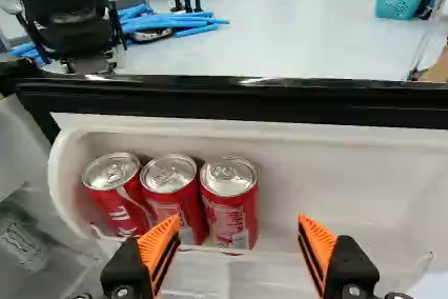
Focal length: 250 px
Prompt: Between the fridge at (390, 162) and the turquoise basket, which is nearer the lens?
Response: the fridge

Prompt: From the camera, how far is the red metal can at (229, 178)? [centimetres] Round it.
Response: about 23 cm

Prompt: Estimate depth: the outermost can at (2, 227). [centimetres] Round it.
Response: about 43 cm

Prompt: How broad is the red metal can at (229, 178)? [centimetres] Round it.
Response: about 5 cm

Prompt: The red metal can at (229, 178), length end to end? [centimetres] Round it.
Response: about 10 cm

